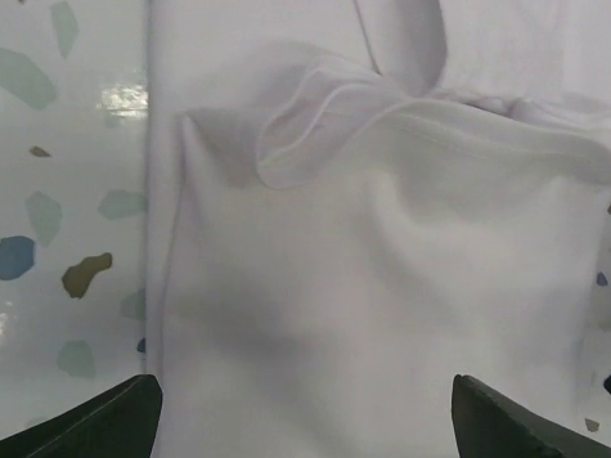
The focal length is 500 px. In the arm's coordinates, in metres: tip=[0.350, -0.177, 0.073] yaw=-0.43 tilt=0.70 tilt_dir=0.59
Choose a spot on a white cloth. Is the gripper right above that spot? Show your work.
White cloth: at (378, 242)
Going straight down, the gripper lands at: (248, 326)
Gap right in the image ≈ 0.058 m
Gap up in the image ≈ 0.031 m
Image right, in the arm's axes = (cos(yaw), sin(yaw)) = (cos(-0.43), sin(-0.43)) = (0.909, -0.417)
Image up, in the arm's axes = (-sin(yaw), cos(yaw)) = (0.417, 0.909)
Move = gap right * image right + gap up * image up = 0.058 * (0.909, -0.417) + 0.031 * (0.417, 0.909) = (0.066, 0.004) m
Goal = tip + move = (0.350, -0.177) + (0.066, 0.004) = (0.416, -0.173) m
Length of the move = sqrt(0.066^2 + 0.004^2) = 0.066 m
Lined up (within 0.02 m)? 0.066 >= 0.02, so no
